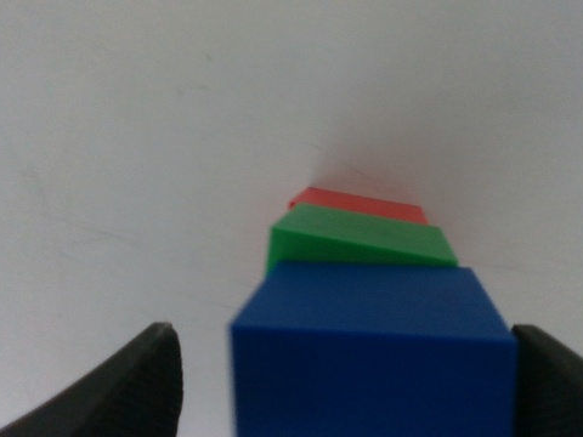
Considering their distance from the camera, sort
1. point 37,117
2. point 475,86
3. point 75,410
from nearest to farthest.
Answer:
point 75,410 < point 475,86 < point 37,117

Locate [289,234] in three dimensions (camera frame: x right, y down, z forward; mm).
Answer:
(-1, 5, 161)

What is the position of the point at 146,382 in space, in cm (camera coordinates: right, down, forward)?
(-2.5, 2.9, 9.8)

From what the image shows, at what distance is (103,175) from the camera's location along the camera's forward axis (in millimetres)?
247

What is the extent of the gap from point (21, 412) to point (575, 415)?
0.26 metres

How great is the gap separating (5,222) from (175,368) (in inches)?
7.07

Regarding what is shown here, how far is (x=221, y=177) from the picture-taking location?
24.1cm

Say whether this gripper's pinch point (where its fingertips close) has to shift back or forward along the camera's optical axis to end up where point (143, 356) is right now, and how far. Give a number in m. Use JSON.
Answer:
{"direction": "back", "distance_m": 0.020}

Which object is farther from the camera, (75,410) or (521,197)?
(521,197)

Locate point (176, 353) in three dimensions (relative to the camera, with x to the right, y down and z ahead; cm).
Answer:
(-2.4, 2.9, 11.8)

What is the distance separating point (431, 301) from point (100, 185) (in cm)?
17.1

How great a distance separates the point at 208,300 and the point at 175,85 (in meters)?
0.10

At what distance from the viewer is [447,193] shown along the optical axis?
0.753 ft

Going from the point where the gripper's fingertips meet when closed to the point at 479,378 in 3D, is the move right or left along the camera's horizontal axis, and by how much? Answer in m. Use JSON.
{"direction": "right", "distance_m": 0.027}

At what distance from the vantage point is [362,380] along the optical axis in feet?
0.36

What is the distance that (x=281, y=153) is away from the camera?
0.23 m

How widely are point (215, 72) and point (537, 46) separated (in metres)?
0.13

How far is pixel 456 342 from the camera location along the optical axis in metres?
0.11

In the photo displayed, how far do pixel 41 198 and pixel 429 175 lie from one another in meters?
0.17

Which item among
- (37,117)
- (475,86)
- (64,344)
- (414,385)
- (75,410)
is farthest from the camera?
(64,344)

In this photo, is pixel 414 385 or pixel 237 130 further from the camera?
pixel 237 130

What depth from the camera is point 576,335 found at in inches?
9.15

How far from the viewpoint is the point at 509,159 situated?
0.22m

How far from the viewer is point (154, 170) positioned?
0.24 meters

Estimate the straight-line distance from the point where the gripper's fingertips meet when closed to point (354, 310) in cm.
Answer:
1.2

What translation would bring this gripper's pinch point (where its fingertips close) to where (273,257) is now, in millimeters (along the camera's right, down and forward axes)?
(-15, -20, 44)

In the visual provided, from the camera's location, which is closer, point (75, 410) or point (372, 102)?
point (75, 410)
